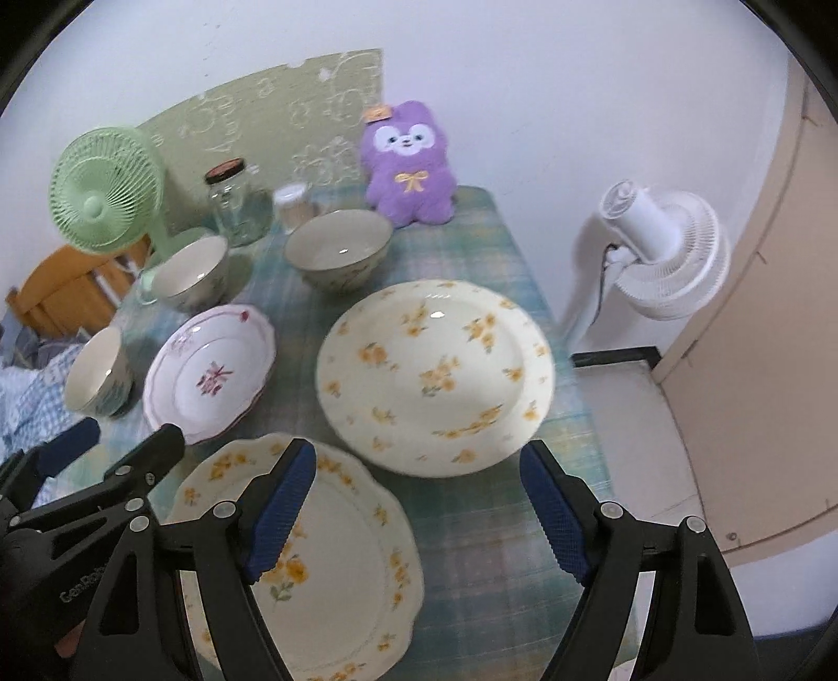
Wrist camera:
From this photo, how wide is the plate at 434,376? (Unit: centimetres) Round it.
Probably around 20 cm.
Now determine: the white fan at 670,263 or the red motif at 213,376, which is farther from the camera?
My answer is the white fan.
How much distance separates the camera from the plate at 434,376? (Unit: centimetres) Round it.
Maybe 30 cm.
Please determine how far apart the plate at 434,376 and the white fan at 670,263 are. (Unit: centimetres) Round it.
I'd say 51 cm.
